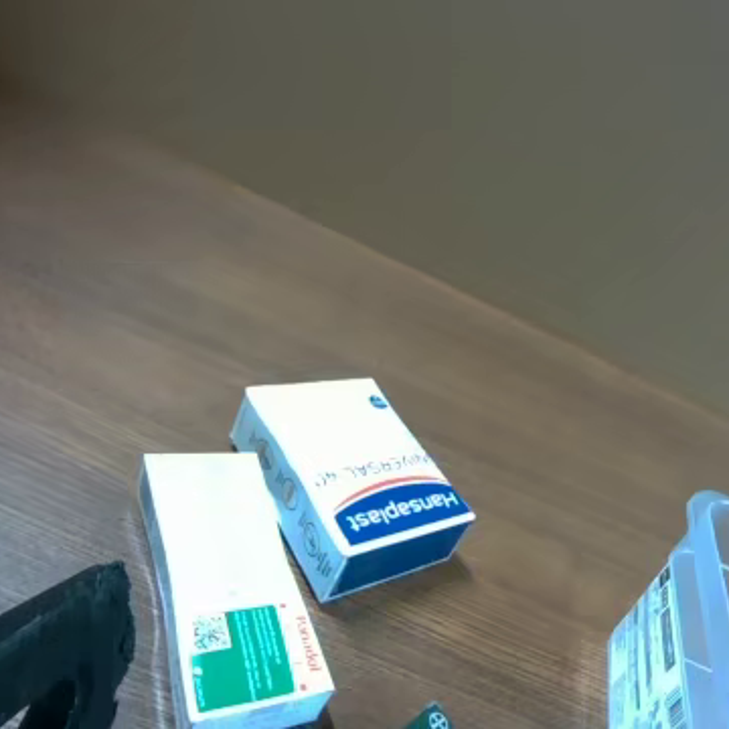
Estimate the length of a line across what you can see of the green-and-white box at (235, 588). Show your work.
True span ≈ 4.9 cm
Opposite edges: (160, 601), (294, 579)
Apparent span = sqrt((294 - 160)^2 + (601 - 579)^2) = 136 px
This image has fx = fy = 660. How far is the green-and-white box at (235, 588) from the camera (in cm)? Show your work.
Depth = focal length * true span / apparent span = 660 * 4.9 / 136 = 23.8 cm
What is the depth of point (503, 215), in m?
0.593
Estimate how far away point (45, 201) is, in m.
0.471
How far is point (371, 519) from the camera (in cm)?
28.9
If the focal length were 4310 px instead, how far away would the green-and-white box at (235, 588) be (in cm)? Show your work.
Depth = focal length * true span / apparent span = 4310 * 4.9 / 136 = 155.3 cm
